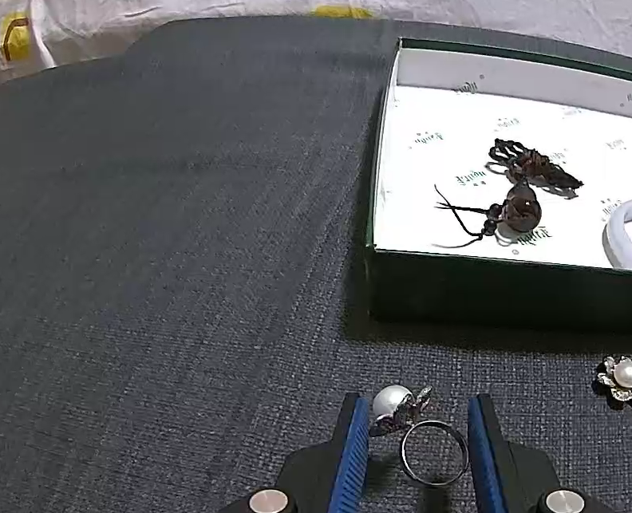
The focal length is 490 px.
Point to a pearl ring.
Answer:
(412,428)

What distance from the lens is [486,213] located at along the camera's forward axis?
8.55 inches

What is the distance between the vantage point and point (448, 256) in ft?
0.48

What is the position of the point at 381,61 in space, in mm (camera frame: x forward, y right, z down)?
(362, 45, -152)

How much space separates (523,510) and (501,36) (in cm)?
51.4

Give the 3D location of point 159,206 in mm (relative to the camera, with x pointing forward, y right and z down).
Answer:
(236, -78, -25)

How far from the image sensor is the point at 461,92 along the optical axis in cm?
31.2

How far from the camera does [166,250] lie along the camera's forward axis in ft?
0.70

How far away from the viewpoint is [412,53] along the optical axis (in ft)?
1.00

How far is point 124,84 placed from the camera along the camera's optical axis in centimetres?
35.8

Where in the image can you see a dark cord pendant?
(523, 209)

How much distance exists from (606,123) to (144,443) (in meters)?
0.33

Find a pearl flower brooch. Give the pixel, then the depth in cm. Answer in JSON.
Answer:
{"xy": [625, 380], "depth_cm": 14.2}

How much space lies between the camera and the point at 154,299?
192 mm

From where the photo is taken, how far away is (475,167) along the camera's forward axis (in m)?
0.24

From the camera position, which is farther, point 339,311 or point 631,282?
point 339,311

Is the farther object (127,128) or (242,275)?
(127,128)

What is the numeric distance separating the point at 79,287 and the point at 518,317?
0.591ft

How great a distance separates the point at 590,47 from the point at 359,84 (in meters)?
0.34

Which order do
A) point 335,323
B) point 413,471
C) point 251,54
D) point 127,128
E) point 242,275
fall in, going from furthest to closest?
point 251,54, point 127,128, point 242,275, point 335,323, point 413,471
